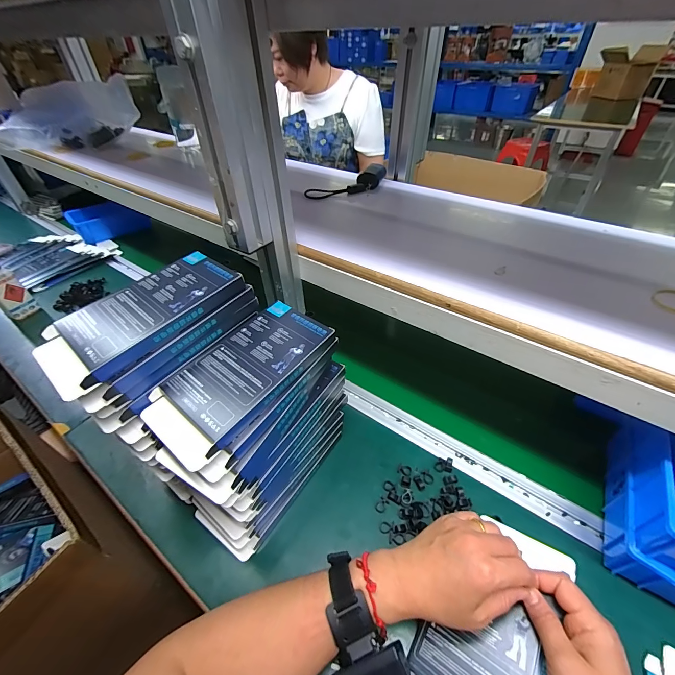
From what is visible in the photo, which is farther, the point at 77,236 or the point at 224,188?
the point at 77,236

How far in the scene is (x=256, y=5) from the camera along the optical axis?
0.948ft

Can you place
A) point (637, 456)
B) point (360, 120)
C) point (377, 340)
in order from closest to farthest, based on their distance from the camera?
point (637, 456)
point (377, 340)
point (360, 120)

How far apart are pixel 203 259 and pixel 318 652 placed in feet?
1.327

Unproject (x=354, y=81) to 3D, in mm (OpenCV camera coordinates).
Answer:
(55, -830, 1065)

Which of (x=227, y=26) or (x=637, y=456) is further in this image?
(x=637, y=456)

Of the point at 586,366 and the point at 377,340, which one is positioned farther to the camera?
the point at 377,340

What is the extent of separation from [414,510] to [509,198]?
181.6cm

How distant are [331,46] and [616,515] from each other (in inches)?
52.07

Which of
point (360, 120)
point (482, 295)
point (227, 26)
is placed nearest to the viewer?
point (227, 26)

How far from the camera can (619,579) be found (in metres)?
0.357

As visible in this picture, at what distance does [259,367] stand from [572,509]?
0.435 metres

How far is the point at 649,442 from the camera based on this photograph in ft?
1.226

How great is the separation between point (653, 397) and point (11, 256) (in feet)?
4.368

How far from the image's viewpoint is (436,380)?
0.831m

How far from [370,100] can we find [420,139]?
1.969 ft

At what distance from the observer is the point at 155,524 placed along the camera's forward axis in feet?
1.341

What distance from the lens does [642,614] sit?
1.107ft

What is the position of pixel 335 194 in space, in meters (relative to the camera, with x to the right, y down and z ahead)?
(-0.004, -0.254, 0.586)

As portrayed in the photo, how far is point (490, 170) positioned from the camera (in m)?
1.739

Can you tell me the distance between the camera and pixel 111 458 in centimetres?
46.6

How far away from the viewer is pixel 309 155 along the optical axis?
1.150 metres

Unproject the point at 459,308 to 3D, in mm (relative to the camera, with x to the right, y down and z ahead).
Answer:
(131, -32, 353)
